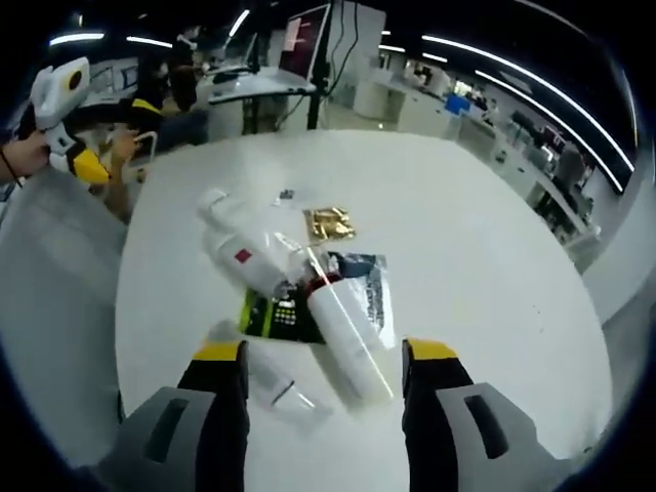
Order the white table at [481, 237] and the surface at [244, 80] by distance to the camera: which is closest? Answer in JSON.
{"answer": "white table at [481, 237]"}
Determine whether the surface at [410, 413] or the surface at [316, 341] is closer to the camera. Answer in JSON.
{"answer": "surface at [410, 413]"}
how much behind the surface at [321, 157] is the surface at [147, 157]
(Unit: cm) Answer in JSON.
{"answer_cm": 49.1}
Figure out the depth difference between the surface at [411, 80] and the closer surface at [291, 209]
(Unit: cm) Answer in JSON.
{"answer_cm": 297.9}
